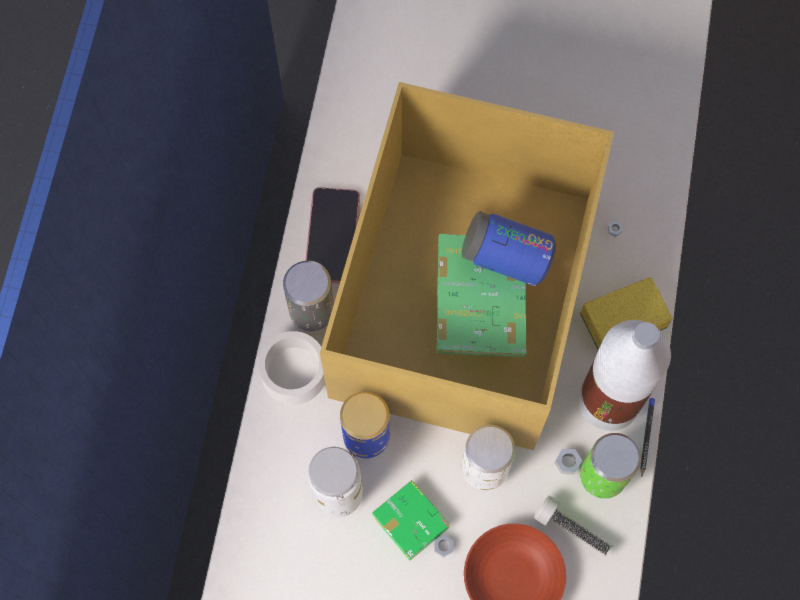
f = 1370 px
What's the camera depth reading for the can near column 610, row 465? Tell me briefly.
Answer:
It's about 1.80 m away.
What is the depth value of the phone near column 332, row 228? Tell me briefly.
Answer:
I'd say 2.03 m.
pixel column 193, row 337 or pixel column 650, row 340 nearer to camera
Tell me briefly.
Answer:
Pixel column 650, row 340 sits closer.
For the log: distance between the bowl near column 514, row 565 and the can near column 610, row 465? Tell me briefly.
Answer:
I'd say 0.20 m.
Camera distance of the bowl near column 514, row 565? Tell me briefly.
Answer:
Maybe 1.87 m.
